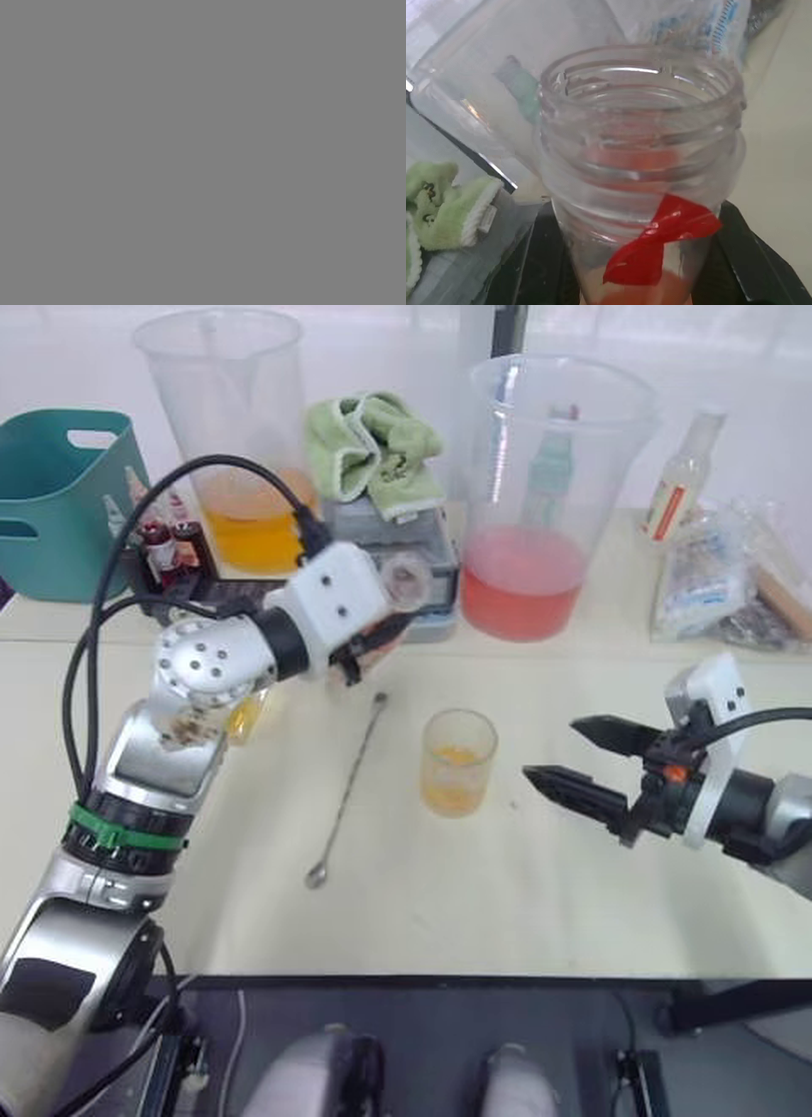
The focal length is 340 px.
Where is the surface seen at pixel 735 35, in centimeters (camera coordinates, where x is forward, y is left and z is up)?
(44.8, -16.3, 15.1)

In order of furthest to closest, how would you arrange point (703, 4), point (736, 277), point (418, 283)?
point (703, 4) → point (418, 283) → point (736, 277)

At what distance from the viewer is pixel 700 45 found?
477mm

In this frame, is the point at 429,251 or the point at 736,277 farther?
the point at 429,251

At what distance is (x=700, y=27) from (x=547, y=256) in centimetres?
47.9

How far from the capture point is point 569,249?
68 mm

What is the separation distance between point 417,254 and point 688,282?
26.7 cm

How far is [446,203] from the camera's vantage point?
0.28 meters

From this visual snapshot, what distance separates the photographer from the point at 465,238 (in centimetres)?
25.9

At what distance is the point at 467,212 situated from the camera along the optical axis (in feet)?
0.89

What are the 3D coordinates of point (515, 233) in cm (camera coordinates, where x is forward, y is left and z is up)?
(30.9, 8.8, -7.5)

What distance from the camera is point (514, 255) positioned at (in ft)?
0.21

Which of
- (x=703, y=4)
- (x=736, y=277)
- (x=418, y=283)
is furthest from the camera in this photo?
(x=703, y=4)

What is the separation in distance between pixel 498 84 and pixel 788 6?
0.45 m

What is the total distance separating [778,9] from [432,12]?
57.0 cm

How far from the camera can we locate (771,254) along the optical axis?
64 mm

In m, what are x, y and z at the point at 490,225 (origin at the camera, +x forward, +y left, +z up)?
(0.283, 0.102, -0.063)

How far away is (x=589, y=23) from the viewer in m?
0.29

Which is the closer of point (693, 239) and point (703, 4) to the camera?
point (693, 239)

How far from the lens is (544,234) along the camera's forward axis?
66 mm

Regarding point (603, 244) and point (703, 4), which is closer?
point (603, 244)

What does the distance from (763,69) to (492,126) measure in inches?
13.05
